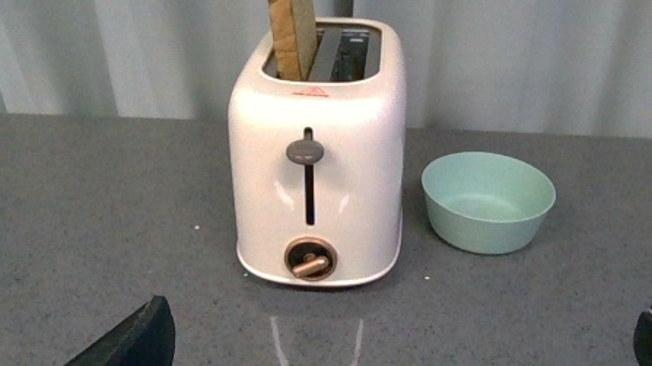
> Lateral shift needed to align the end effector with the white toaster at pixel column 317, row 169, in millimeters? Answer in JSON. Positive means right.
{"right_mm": -29}
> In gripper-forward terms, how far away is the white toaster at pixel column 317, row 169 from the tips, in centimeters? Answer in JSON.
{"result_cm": 27.5}
